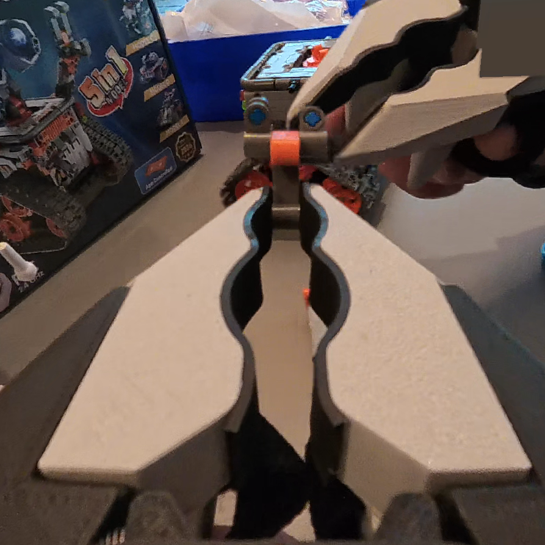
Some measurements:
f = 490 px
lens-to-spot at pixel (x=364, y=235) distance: 10.9 centimetres.
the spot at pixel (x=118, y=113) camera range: 43.5 centimetres.
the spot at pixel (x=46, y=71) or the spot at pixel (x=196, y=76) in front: The spot at pixel (x=46, y=71).
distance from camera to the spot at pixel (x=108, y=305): 9.2 centimetres.
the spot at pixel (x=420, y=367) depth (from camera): 7.8 centimetres.
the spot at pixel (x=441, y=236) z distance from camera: 36.9 centimetres.
